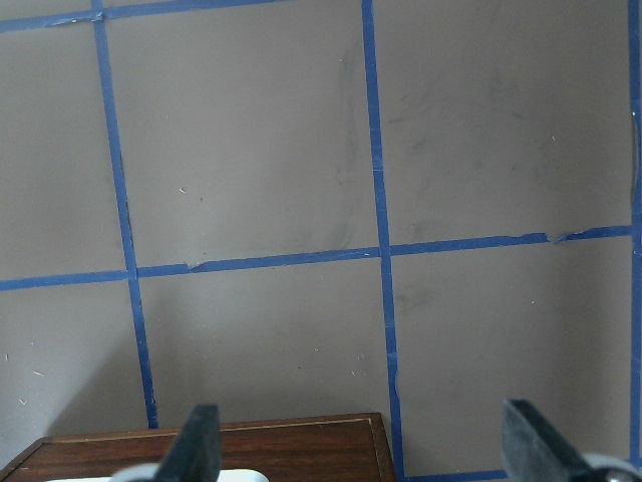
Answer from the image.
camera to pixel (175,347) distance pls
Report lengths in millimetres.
454 mm

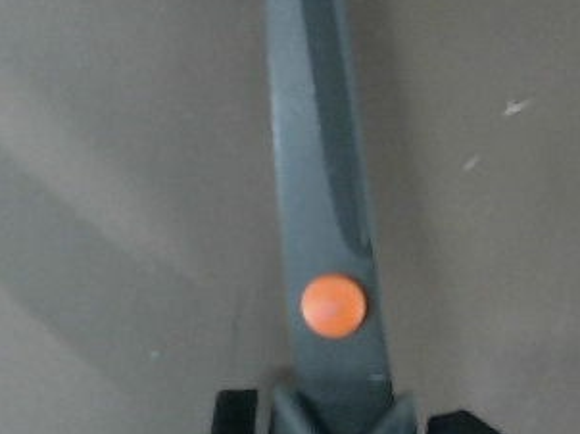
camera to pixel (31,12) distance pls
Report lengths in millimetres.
144 mm

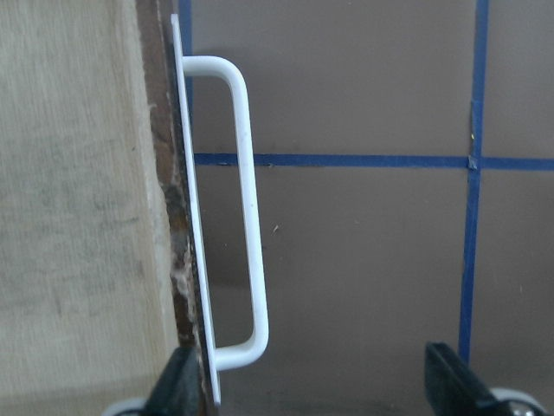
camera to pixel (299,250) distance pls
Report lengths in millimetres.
339 mm

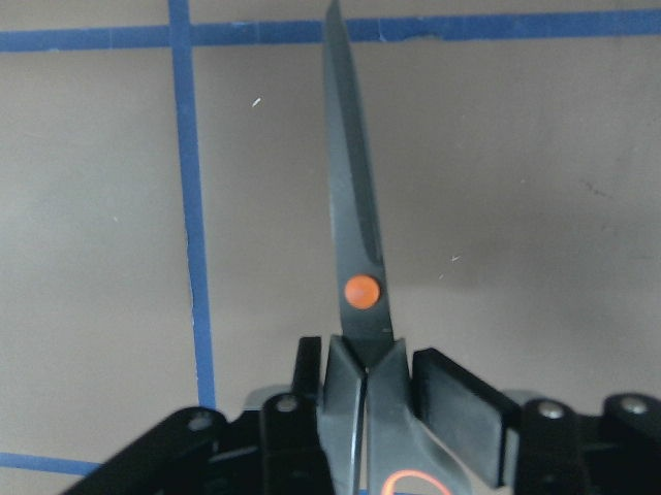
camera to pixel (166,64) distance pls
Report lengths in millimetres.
223 mm

